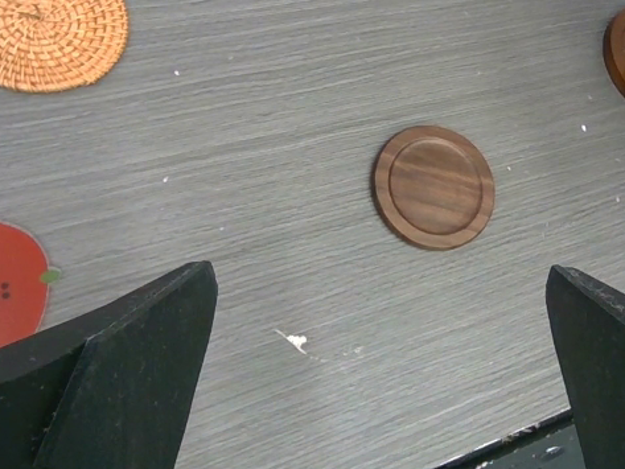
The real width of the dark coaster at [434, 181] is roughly 9 centimetres.
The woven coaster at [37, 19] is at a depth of 35 centimetres.
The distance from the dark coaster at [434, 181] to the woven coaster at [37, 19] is 27 centimetres.
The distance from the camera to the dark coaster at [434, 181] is 40 centimetres.
